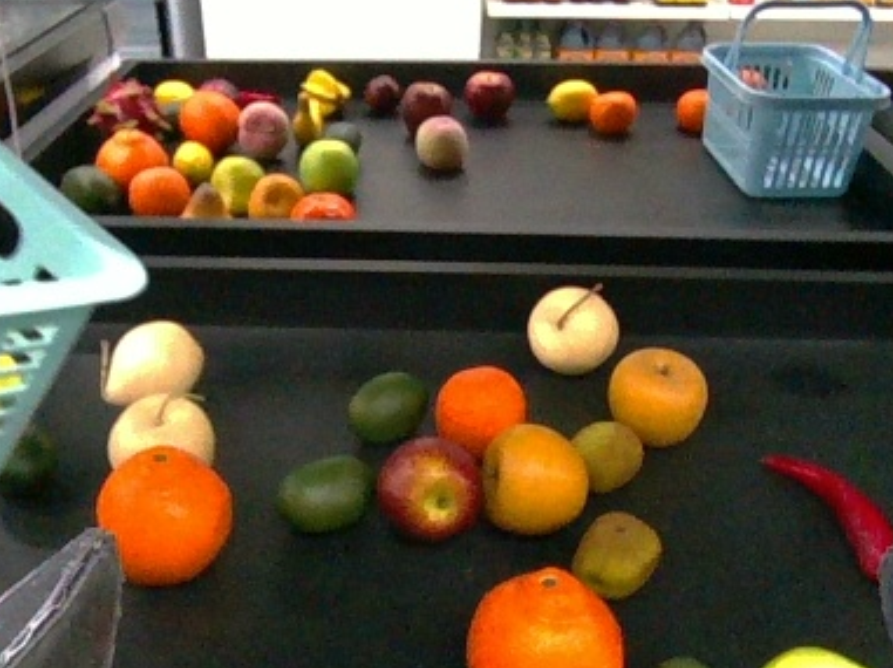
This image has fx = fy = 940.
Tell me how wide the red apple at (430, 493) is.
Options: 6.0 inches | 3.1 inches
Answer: 3.1 inches
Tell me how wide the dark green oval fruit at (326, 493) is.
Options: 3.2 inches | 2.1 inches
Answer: 2.1 inches
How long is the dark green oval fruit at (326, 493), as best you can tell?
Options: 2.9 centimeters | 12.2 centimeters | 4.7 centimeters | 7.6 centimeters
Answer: 7.6 centimeters
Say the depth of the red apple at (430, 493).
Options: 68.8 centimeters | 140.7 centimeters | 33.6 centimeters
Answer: 68.8 centimeters
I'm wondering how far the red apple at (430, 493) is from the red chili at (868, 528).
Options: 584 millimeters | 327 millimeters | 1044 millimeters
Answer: 327 millimeters
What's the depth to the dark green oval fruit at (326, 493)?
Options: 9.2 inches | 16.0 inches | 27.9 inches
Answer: 27.9 inches
